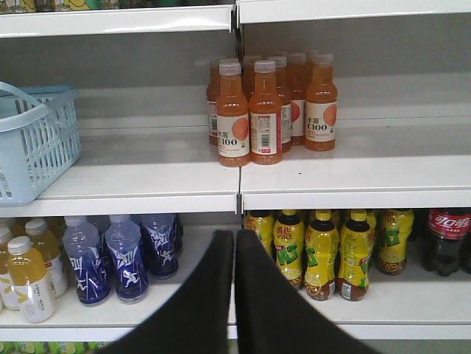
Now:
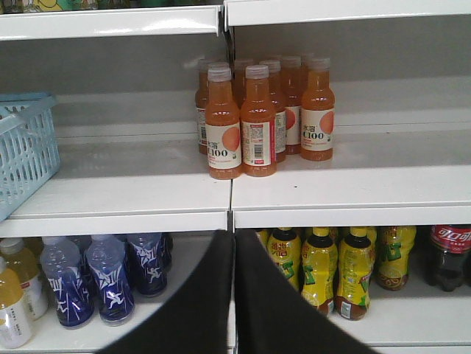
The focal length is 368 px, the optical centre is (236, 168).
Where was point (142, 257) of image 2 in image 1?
[156, 241]
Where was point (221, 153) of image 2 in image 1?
[230, 142]
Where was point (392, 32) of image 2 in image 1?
[393, 30]
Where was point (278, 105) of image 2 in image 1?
[284, 98]
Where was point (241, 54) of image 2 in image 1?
[250, 51]
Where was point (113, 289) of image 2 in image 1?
[129, 269]
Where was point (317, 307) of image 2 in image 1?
[319, 288]
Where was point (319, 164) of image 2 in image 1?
[322, 154]
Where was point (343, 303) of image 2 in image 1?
[344, 284]
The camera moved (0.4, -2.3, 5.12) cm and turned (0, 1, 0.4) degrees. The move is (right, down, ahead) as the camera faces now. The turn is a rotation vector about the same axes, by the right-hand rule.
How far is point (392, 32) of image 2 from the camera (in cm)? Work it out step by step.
Match in image 1: (393, 30)
Lens distortion: small
Without the rotation = (393, 30) rotated by (0, -1, -0.4) degrees = (385, 30)
Shift in x = 385 - 392 = -7 px, too small to triangulate
Depth ≈ 80.2 cm
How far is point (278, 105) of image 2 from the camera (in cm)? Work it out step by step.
Match in image 1: (284, 98)
Lens distortion: small
Without the rotation = (284, 98) rotated by (0, -1, -0.4) degrees = (277, 98)
Shift in y = 98 - 105 = -7 px, too small to triangulate
Depth ≈ 67.9 cm
